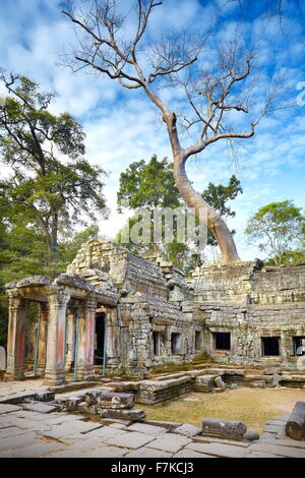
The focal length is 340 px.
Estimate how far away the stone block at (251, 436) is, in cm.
503.3
